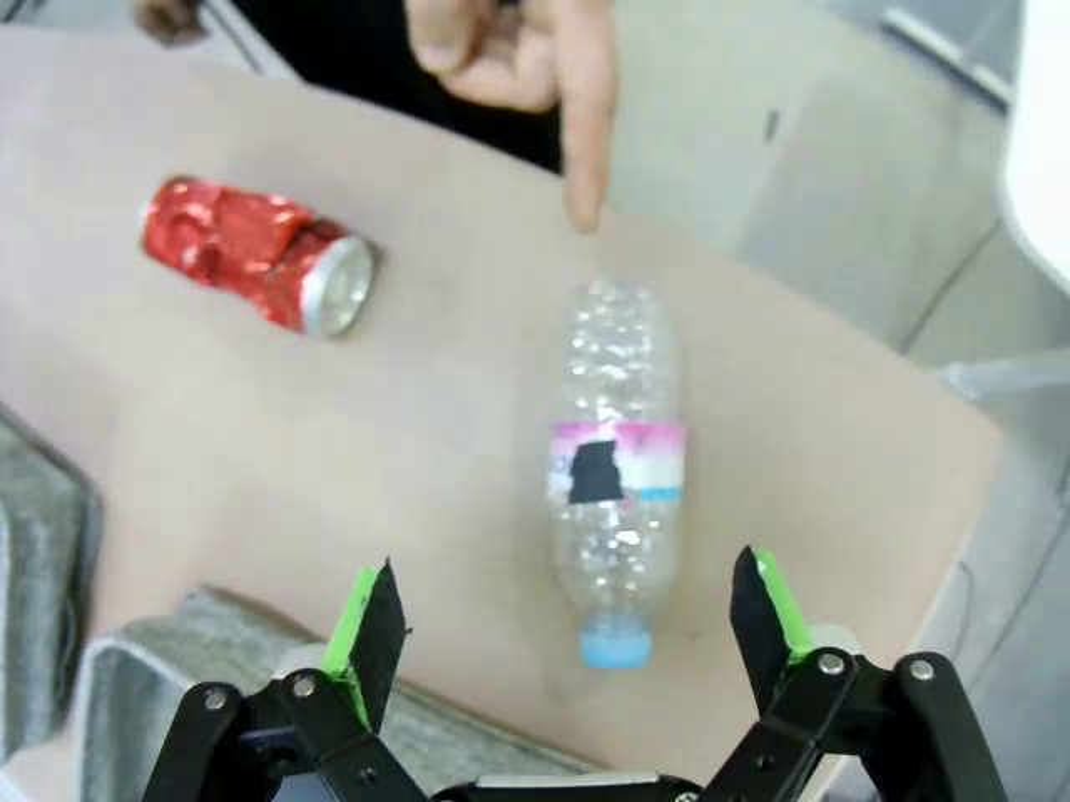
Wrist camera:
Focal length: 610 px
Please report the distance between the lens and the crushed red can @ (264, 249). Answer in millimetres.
262 millimetres
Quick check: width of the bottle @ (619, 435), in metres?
0.056 metres
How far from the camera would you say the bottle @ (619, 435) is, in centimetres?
24.8 centimetres
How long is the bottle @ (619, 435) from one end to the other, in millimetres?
181 millimetres
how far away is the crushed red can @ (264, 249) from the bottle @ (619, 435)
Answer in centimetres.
18.3 centimetres
